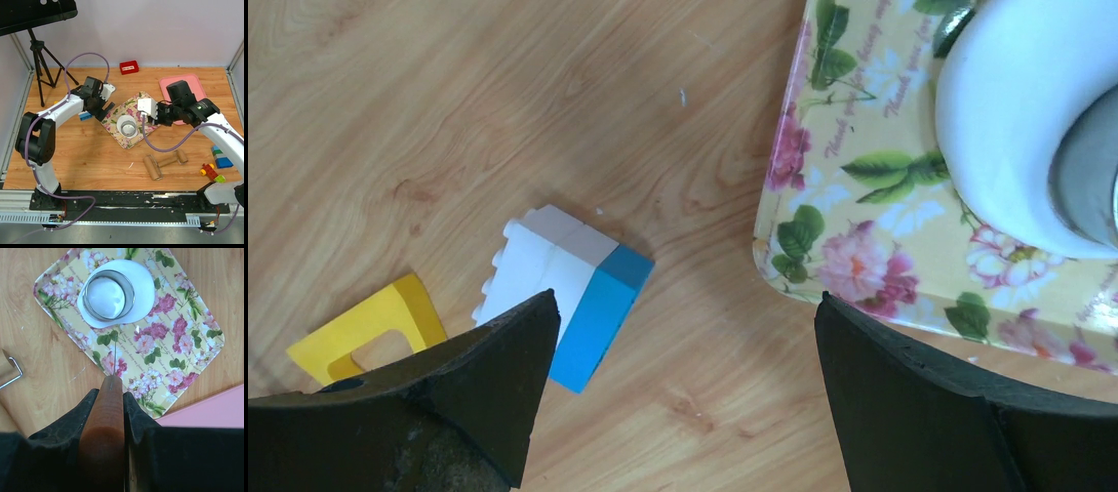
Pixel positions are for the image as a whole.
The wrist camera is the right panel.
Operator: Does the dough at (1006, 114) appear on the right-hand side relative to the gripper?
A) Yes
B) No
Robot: A)
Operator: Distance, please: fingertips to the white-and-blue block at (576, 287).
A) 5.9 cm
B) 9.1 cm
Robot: A)
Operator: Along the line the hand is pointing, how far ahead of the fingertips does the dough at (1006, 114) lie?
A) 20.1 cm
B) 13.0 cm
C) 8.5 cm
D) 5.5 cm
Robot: D)
